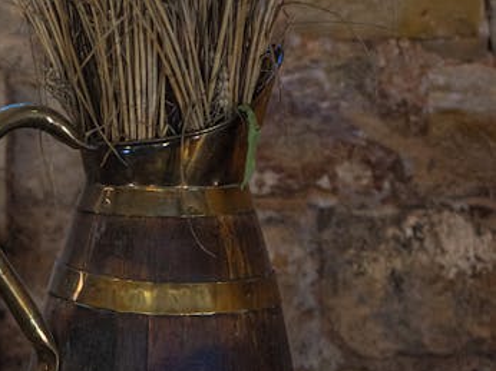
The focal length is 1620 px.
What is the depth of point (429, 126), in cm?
185.5
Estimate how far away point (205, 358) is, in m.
1.327
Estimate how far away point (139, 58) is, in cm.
137.0
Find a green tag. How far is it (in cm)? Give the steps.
Pixel: (250, 142)
Edge pixels: (245, 188), (248, 105)
Apparent span = √((248 - 245)² + (188 - 105)²) = 83 px
Physical span ≈ 7.0 cm
Distance = focal length × physical span / apparent span = 1620 × 7.0 / 83 = 136.6 cm
